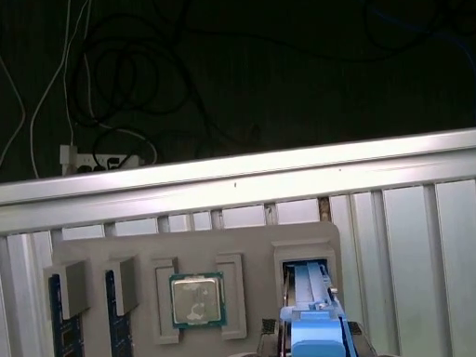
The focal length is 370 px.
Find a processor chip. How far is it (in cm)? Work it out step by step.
Pixel: (197, 297)
Opposite edges: (195, 275), (199, 326)
Size in the image = sqrt((199 - 195)**2 + (326 - 275)**2) = 51 px
Real size ~ 3.6 cm
Depth = focal length * real size / size in the image = 370 * 3.6 / 51 = 26.1 cm
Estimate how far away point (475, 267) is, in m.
0.277
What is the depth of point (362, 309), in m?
0.275
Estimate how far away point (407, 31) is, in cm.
110.2
